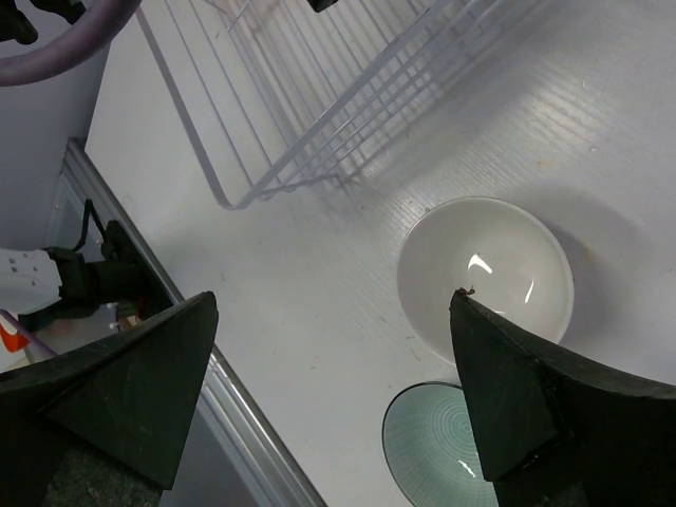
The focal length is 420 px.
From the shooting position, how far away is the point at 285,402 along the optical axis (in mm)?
471

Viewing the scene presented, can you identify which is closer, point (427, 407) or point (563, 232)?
point (563, 232)

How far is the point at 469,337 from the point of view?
0.12 meters

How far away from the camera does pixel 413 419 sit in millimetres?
328

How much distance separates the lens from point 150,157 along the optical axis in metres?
0.58

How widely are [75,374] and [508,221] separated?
0.883 feet

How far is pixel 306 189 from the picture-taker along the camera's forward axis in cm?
41.9

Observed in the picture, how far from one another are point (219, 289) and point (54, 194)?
489 millimetres

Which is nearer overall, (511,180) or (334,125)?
(511,180)

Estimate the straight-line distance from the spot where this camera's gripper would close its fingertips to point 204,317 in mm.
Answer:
44

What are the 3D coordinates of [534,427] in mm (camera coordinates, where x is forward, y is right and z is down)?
(81, 37, 34)

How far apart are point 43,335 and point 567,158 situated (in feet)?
3.51

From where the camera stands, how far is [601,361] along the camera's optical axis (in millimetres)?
281

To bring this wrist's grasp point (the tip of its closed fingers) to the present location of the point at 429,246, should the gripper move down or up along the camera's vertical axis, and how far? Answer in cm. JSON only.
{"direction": "up", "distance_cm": 2.2}

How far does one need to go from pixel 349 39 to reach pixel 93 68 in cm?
51.0

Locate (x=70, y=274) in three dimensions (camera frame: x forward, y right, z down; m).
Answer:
(0.514, -0.345, 0.028)

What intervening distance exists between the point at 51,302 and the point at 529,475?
1.853ft

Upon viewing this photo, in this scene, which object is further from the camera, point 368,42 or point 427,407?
point 368,42

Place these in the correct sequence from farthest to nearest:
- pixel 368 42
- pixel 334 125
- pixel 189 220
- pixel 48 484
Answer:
pixel 189 220 > pixel 334 125 > pixel 368 42 > pixel 48 484

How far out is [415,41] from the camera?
334mm

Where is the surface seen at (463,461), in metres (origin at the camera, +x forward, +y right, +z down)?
(0.324, 0.091, 0.165)

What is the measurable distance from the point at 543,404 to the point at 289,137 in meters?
0.39

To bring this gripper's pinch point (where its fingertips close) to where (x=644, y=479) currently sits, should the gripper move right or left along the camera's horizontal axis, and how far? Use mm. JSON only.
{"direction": "right", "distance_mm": 46}

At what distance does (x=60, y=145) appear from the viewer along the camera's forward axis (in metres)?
0.71

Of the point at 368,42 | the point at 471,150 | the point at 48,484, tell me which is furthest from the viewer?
the point at 368,42

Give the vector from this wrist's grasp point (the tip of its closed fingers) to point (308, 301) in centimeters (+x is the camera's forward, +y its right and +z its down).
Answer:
(28.5, -3.4, 3.4)

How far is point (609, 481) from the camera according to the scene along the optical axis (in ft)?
0.20
